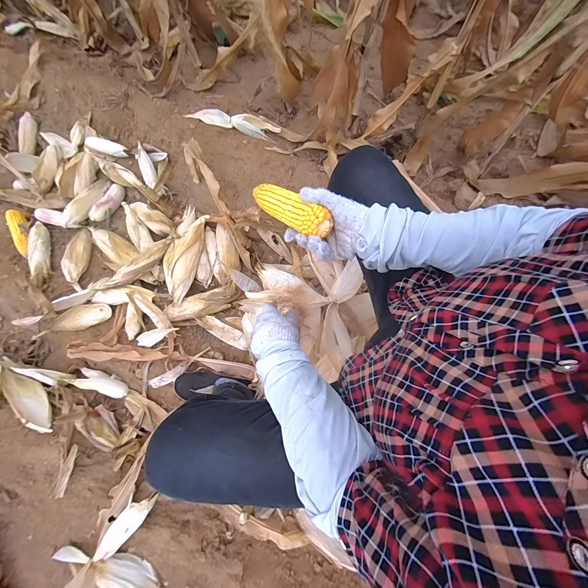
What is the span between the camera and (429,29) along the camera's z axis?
4.184 feet

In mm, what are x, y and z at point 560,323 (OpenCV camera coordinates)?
(204, 23, 209)

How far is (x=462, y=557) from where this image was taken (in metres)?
0.17

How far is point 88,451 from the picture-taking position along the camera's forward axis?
790 millimetres

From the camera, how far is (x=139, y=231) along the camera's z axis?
963 mm

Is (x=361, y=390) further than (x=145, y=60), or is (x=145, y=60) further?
(x=145, y=60)

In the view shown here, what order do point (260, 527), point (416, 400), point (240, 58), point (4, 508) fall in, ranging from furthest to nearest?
1. point (240, 58)
2. point (4, 508)
3. point (260, 527)
4. point (416, 400)

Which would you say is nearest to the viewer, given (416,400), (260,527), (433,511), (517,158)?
(433,511)

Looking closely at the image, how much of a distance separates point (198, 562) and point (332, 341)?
648mm

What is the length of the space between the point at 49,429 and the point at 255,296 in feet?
2.33

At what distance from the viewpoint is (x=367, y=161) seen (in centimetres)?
48.3

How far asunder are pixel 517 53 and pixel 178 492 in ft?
3.50

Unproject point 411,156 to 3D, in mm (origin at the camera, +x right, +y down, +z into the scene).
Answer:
(426, -497, 991)

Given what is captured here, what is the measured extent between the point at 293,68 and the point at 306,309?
1.04 meters

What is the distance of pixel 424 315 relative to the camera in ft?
1.05

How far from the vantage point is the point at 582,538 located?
5.26 inches

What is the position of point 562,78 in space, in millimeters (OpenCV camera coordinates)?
(637, -513, 649)

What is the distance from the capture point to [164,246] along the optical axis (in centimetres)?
92.1

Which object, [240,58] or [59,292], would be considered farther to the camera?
[240,58]

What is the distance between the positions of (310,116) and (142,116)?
2.245 ft

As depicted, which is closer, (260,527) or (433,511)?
(433,511)

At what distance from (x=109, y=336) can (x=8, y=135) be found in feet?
3.33

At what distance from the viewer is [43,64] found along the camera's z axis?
1192 mm
